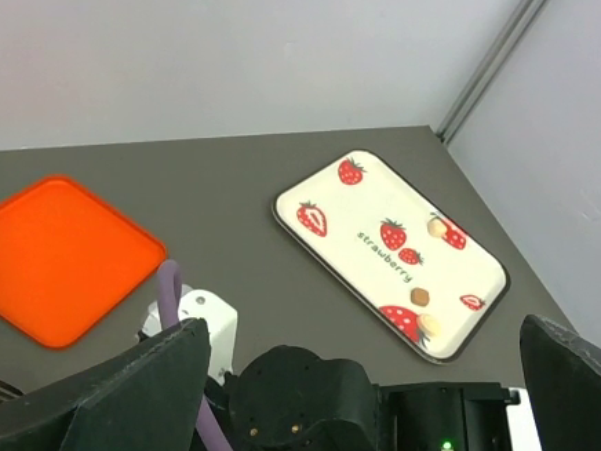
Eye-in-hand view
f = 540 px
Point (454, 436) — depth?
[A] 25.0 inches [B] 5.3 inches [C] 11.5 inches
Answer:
[C]
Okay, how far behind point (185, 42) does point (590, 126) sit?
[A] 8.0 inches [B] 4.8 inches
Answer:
[B]
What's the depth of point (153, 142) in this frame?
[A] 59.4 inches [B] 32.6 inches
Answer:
[B]
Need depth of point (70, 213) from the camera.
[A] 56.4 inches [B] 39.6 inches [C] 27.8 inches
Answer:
[C]
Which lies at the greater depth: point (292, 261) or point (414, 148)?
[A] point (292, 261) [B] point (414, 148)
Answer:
[B]
